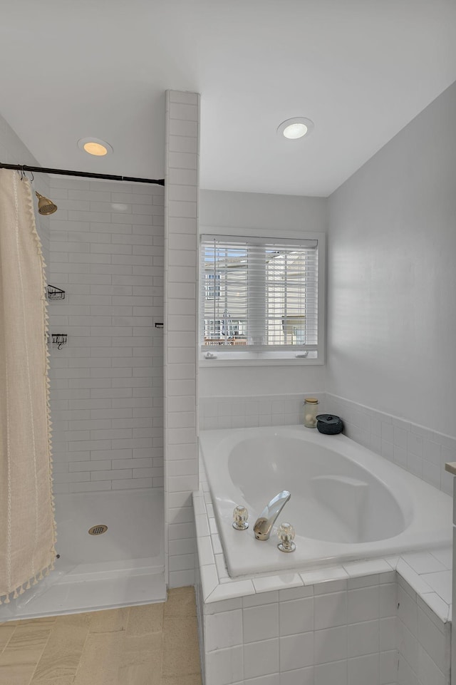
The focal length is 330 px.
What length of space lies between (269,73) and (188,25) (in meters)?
0.39

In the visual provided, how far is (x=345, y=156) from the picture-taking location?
2.10 metres

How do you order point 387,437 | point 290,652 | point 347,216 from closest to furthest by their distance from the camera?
point 290,652
point 387,437
point 347,216

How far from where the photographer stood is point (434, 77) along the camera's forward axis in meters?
1.46

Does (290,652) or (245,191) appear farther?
(245,191)

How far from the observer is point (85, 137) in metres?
1.94

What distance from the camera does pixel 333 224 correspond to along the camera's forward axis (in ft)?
8.52

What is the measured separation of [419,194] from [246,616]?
197 cm

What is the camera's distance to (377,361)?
6.77 ft

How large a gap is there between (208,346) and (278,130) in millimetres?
1472

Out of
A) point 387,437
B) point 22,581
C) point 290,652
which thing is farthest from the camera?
point 387,437

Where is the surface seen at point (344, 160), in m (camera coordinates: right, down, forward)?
(0.75, -1.18, 2.14)

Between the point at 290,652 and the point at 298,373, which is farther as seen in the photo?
the point at 298,373

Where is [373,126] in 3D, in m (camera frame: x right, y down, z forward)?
(0.80, -1.18, 1.81)

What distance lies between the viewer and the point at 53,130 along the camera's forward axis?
73.2 inches

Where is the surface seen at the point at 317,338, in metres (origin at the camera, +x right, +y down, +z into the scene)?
(0.73, -0.03, 2.71)

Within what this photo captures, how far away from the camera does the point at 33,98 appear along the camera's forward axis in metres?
1.60

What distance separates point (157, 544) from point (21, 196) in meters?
1.91

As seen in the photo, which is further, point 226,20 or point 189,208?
point 189,208

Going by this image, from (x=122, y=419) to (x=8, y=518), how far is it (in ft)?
3.83

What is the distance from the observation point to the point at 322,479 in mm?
2135

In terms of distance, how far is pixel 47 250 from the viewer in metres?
2.35

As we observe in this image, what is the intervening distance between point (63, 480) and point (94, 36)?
258 cm
